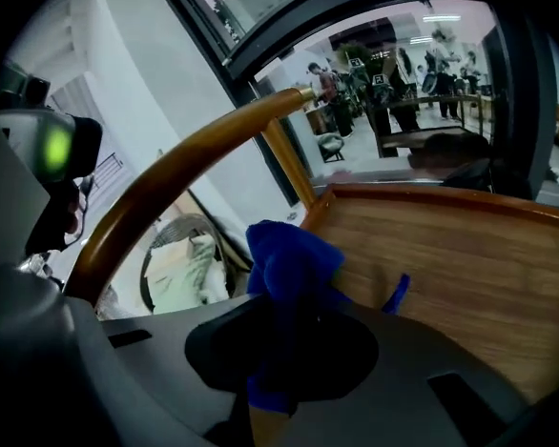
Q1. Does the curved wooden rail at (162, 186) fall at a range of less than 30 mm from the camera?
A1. No.

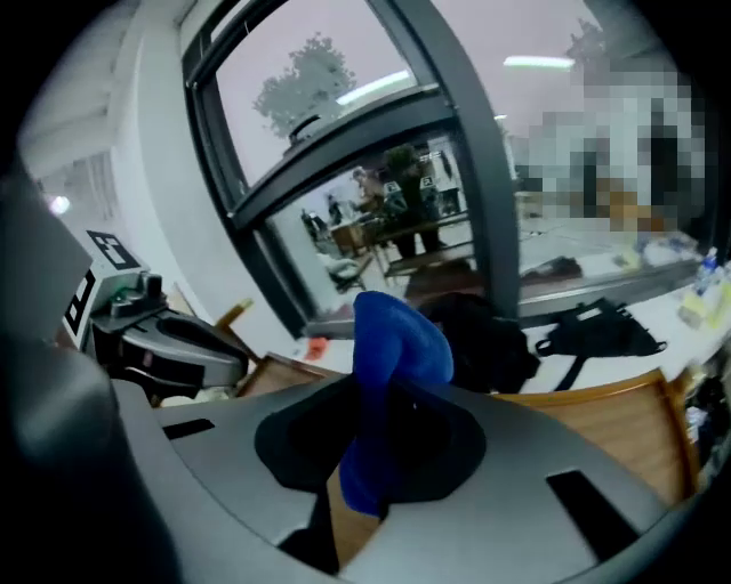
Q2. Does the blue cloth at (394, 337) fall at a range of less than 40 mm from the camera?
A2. No.

